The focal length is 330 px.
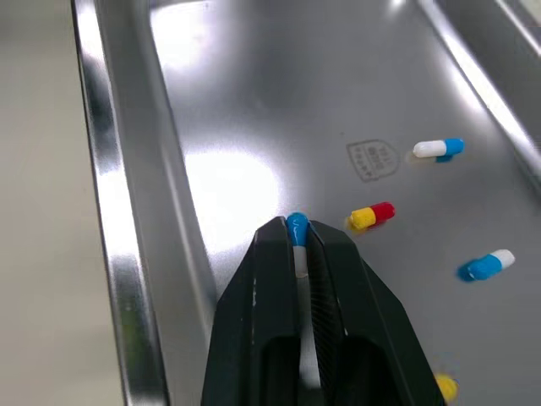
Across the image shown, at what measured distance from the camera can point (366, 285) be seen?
0.222 ft

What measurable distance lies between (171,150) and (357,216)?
81 millimetres

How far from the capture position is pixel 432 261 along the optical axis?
13.5cm

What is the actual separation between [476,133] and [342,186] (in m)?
0.080

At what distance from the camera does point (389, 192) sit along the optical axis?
14.6 cm

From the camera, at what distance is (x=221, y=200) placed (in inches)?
5.31

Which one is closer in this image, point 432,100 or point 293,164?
point 293,164

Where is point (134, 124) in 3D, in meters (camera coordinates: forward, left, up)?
(0.128, 0.053, 0.031)

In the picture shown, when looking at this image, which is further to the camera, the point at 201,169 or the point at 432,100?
the point at 432,100

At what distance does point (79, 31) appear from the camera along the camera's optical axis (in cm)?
13.1

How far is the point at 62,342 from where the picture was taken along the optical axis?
0.109m

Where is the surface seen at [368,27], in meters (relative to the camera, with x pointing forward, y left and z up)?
(0.185, -0.056, 0.101)

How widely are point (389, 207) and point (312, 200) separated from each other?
3.2 centimetres

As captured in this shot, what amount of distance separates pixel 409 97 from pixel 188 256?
135 millimetres

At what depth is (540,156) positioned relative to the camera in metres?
0.161

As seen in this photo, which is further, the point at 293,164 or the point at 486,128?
the point at 486,128

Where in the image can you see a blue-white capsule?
(296, 231)

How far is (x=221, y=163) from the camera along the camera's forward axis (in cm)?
14.2
